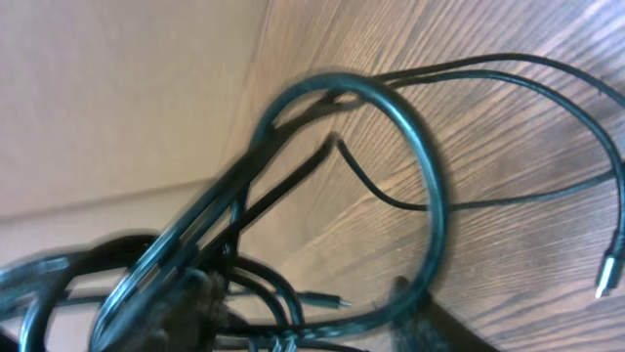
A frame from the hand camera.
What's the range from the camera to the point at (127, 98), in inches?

24.0 in

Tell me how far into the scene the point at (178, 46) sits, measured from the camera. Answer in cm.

55.2 cm

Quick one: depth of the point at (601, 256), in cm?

23.0 cm

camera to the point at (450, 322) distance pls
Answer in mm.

66 mm

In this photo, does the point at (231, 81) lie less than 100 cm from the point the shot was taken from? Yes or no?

Yes

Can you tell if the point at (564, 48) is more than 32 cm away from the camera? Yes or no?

No

